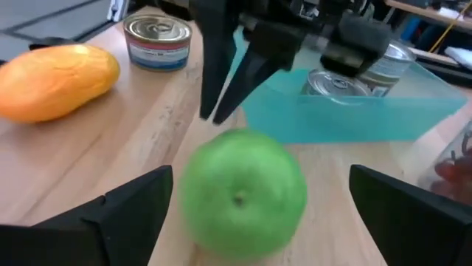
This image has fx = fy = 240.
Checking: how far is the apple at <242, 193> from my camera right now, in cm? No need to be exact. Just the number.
12

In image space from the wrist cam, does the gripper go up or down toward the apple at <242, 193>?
down

